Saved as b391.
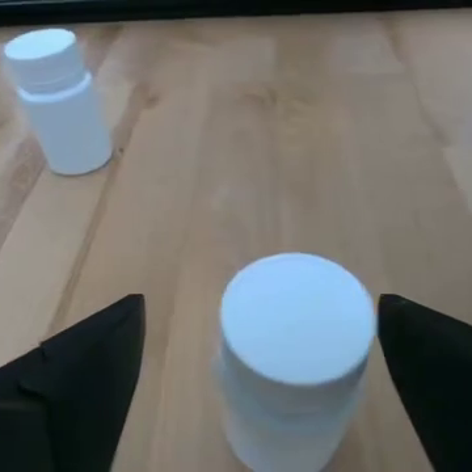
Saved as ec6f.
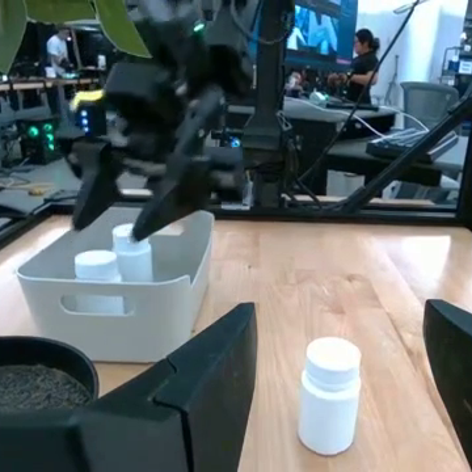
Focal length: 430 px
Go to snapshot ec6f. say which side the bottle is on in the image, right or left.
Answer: right
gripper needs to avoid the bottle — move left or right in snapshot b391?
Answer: right
